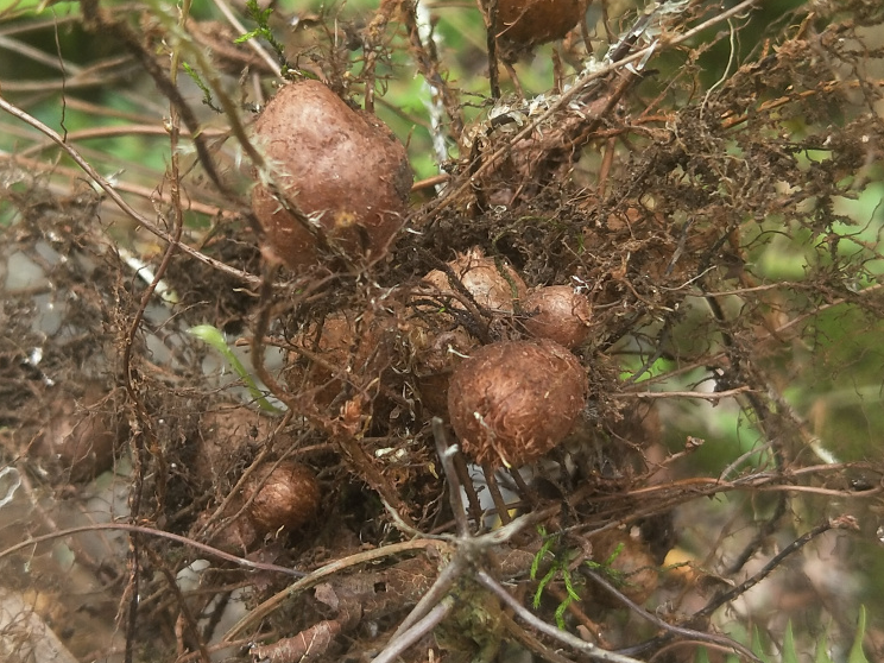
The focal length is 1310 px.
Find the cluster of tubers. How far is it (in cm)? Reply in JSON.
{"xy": [452, 308], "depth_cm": 17.4}
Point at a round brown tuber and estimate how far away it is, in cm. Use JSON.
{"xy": [328, 177], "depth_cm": 16.7}
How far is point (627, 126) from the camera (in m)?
0.19
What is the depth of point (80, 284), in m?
0.20
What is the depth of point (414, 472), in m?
0.18
